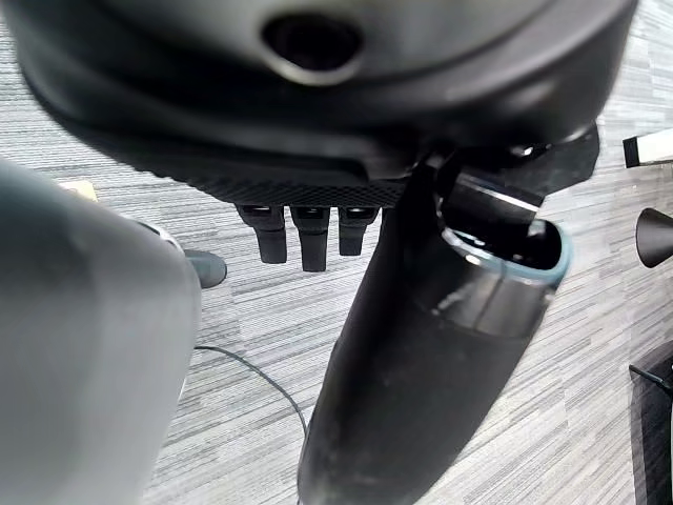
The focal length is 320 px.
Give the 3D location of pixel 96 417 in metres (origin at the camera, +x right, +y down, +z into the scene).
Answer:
(-0.129, 0.077, 0.161)

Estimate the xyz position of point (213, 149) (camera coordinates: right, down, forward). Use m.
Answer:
(-0.025, -0.021, 0.058)

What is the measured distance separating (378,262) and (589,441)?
4.584ft

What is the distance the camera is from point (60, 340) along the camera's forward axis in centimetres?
13.9

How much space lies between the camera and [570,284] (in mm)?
975

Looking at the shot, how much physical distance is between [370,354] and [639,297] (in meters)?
1.511

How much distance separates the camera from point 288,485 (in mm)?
646

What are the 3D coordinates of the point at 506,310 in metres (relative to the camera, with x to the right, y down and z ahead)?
(0.028, 0.008, 0.057)

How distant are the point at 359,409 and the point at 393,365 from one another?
0.017 metres

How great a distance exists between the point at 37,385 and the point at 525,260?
17.9 cm

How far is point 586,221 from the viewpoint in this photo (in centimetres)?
99.0

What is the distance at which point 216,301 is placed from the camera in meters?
0.571

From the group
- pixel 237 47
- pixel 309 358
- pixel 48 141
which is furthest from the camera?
pixel 309 358

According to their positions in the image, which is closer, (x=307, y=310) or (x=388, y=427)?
(x=388, y=427)

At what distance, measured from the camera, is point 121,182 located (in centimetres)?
50.8

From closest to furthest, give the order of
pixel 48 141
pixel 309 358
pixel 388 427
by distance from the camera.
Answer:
pixel 388 427
pixel 48 141
pixel 309 358

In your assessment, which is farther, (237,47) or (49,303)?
(49,303)

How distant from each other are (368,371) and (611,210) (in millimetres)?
1309

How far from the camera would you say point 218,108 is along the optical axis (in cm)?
5.0

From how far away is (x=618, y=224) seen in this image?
1.070m

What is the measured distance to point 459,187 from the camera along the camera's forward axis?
6.1cm

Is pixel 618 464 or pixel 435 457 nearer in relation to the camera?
pixel 435 457
